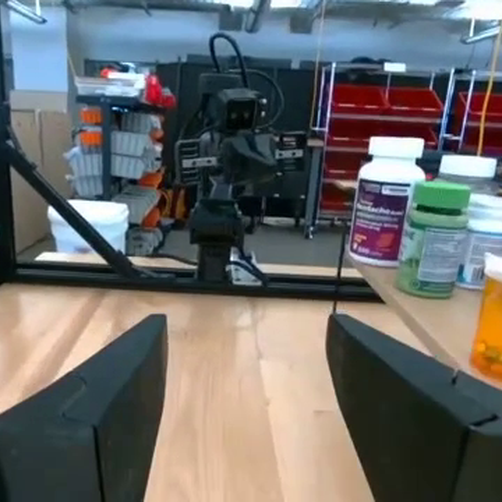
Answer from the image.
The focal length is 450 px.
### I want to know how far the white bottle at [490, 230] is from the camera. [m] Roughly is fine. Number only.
0.39

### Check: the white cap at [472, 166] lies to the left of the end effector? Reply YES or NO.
NO

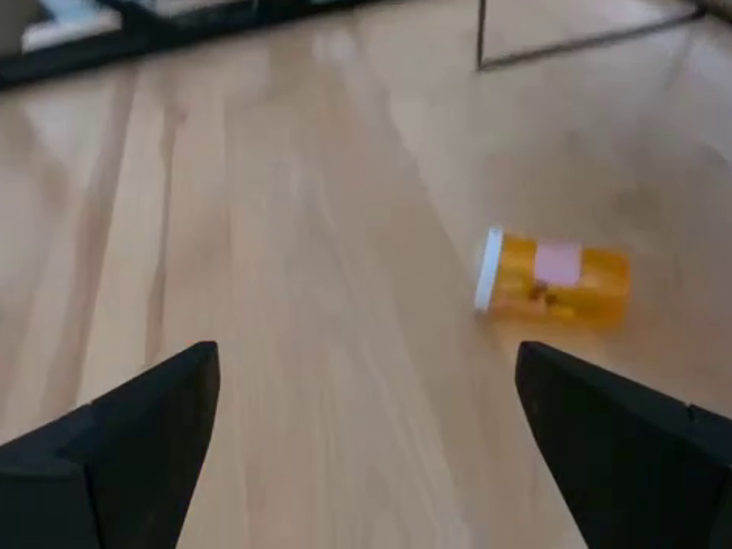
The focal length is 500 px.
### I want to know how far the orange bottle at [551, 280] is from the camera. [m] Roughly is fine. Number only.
0.24

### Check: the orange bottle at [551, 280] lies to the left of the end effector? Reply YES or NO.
NO

